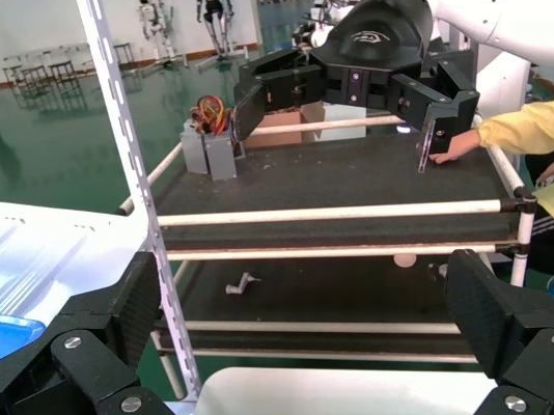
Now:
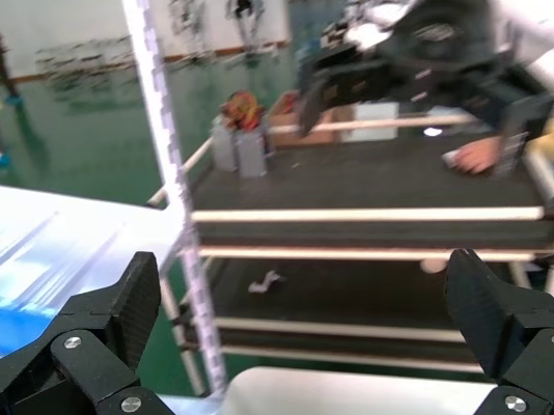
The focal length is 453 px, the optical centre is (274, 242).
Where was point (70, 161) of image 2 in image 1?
[41, 169]
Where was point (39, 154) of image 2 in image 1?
[10, 163]
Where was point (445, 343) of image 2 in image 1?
[419, 336]
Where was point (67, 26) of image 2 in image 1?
[34, 32]
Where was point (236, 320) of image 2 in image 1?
[212, 322]
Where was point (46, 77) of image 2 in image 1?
[14, 85]
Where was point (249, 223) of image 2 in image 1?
[221, 225]
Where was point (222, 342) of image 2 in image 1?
[195, 345]
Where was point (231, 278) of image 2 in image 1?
[207, 281]
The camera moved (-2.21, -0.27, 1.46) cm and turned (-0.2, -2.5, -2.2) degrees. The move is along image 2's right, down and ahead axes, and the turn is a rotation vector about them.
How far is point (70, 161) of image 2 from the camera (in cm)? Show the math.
Match in image 1: (41, 169)
Lens distortion: small
Without the rotation = (41, 169) rotated by (0.2, 2.5, 2.2) degrees = (68, 161)
Parallax in x = 68 - 70 = -2 px, too small to triangulate
Depth by eye ≈ 401.3 cm
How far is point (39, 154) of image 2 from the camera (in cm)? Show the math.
Match in image 1: (10, 163)
Lens distortion: small
Without the rotation = (10, 163) rotated by (0.2, 2.5, 2.2) degrees = (39, 154)
Parallax in x = 39 - 39 = 0 px, too small to triangulate
Depth by eye ≈ 414.2 cm
